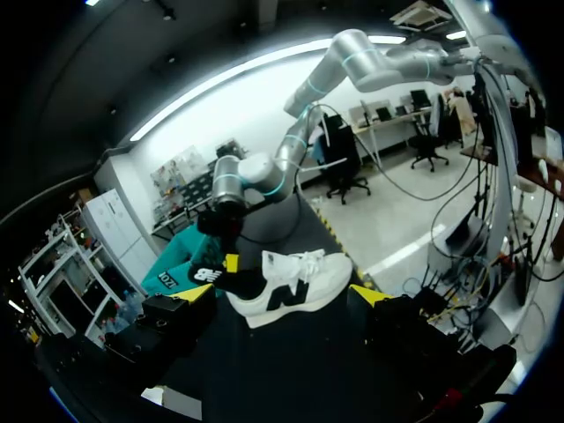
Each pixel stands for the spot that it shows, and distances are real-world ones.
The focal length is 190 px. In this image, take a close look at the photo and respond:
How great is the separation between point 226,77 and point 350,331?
3.370 metres

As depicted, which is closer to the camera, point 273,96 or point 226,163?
point 226,163

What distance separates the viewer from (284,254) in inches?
23.96

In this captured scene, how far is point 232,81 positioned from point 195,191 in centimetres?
208.7

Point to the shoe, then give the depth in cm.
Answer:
[286, 286], 36.1 cm

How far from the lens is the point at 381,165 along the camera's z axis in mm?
2891

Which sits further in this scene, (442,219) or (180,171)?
(180,171)

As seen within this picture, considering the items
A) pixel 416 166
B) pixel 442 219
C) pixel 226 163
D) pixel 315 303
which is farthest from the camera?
pixel 416 166

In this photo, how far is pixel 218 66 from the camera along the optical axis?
217.4 cm

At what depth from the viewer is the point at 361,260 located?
140.7 centimetres

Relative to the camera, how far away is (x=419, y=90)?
8.408 feet

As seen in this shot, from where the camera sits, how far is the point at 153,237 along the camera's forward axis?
311.0 centimetres

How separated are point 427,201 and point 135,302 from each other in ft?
12.352

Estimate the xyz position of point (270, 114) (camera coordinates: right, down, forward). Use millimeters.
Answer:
(-217, -1783, 2896)

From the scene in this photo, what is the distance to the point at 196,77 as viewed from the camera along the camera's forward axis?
2.196m

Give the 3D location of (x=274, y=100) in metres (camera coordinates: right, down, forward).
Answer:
(-0.141, -2.035, 2.799)

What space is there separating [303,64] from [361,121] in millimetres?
1516

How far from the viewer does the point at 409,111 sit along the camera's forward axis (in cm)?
264.4
